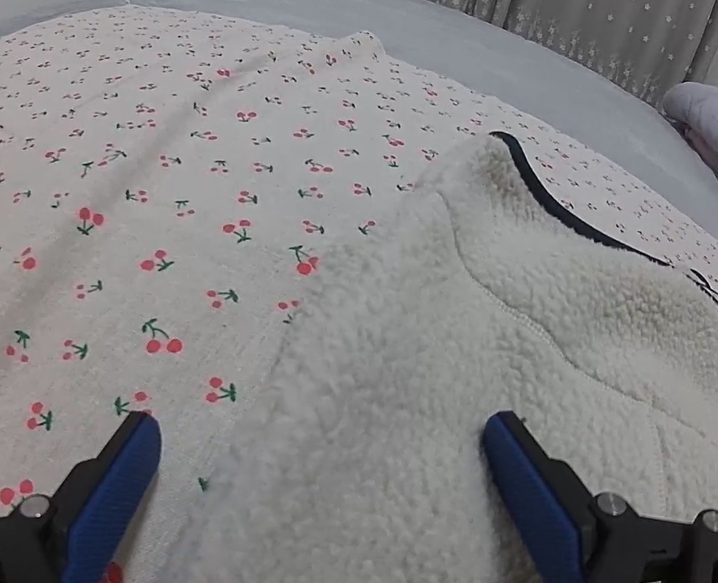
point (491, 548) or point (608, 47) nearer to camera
point (491, 548)
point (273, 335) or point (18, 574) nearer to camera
point (18, 574)
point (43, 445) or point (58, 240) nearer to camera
point (43, 445)
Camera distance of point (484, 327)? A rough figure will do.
143 millimetres
